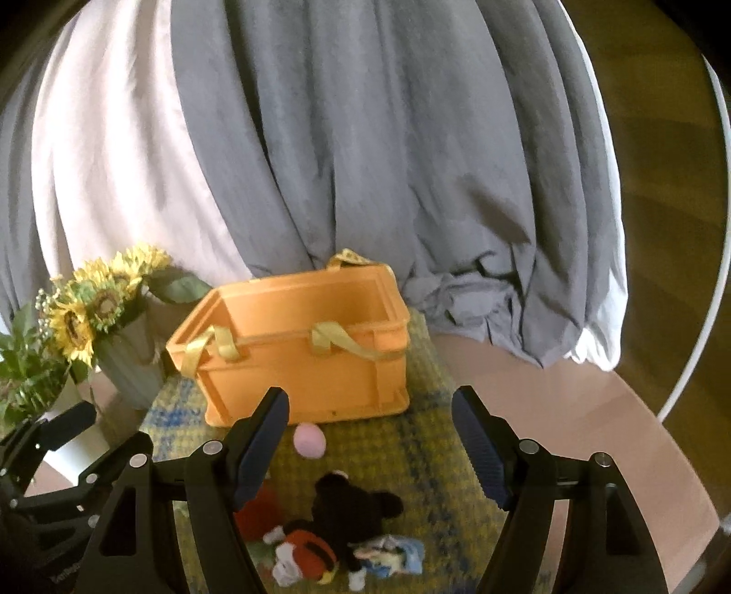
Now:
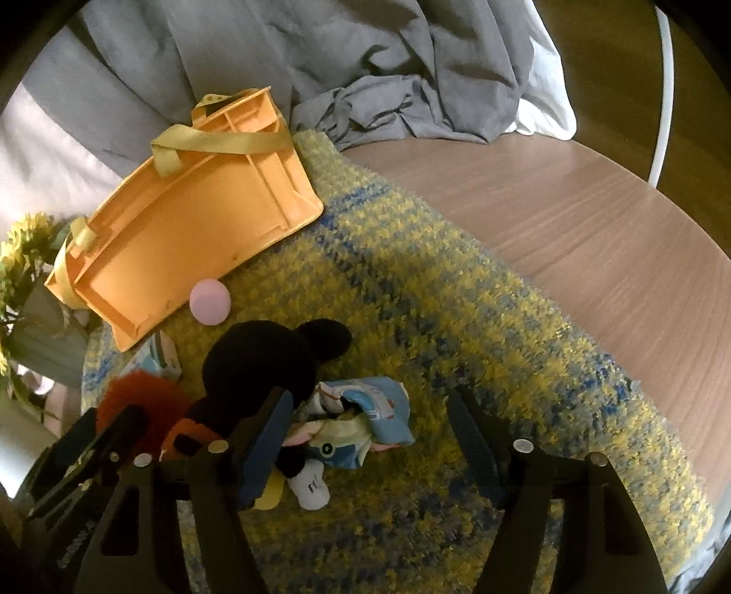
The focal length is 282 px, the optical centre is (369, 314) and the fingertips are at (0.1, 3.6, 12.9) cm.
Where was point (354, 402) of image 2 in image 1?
[402, 549]
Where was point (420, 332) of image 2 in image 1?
[442, 518]
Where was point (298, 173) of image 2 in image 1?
[400, 372]
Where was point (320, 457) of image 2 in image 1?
[370, 567]
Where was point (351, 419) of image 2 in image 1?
[396, 554]
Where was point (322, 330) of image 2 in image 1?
[387, 498]
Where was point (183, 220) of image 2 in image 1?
[306, 374]
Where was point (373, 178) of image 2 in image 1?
[449, 384]
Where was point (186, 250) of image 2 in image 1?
[300, 393]
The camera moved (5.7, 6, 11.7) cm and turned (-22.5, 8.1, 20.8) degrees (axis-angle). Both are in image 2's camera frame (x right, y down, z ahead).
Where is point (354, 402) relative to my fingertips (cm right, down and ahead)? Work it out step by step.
In image 1: (402, 549)
Lens distortion: too large to triangulate
Depth ≈ 11.4 cm
Right of the camera = (x - centre x) * depth / focal length = (354 - 369) * 11.4 / 282 = -0.6 cm
Down from the camera = (y - centre y) * depth / focal length = (402 - 314) * 11.4 / 282 = 3.6 cm
Offset = (right, down, depth) - fingertips = (-0.6, 3.6, 11.4) - (0.1, 3.6, 12.9) = (-0.7, 0.0, -1.5) cm
Would closing now pinch that exact spot? yes
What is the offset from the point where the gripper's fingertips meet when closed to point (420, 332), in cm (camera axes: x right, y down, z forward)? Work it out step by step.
In image 1: (442, 518)
Lens distortion: too large to triangulate
Depth ≈ 16.7 cm
Right of the camera = (x - centre x) * depth / focal length = (420 - 369) * 16.7 / 282 = 3.0 cm
Down from the camera = (y - centre y) * depth / focal length = (332 - 314) * 16.7 / 282 = 1.1 cm
Offset = (right, down, depth) - fingertips = (3.0, 1.1, 16.7) - (0.1, 3.6, 12.9) = (2.9, -2.5, 3.8) cm
Would closing now pinch that exact spot? no
